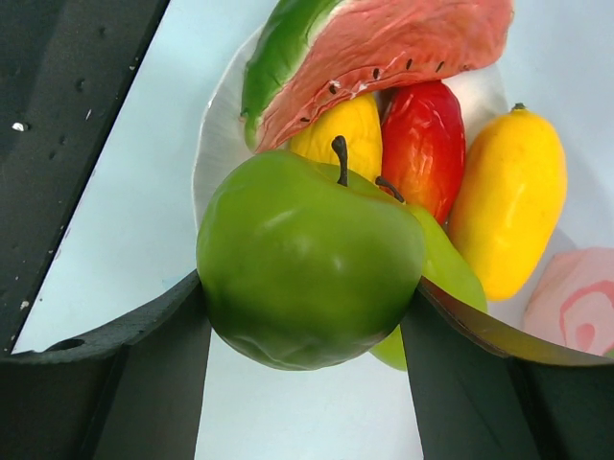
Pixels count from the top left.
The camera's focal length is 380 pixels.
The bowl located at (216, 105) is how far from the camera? That's 16.6 cm.
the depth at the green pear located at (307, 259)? I'd estimate 10.2 cm.
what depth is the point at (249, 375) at Somewhere near 27.4 cm.
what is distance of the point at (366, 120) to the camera Somewhere near 18.6 cm.
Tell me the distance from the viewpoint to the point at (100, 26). Looks like 16.7 cm.
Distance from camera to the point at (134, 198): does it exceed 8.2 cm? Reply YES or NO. YES
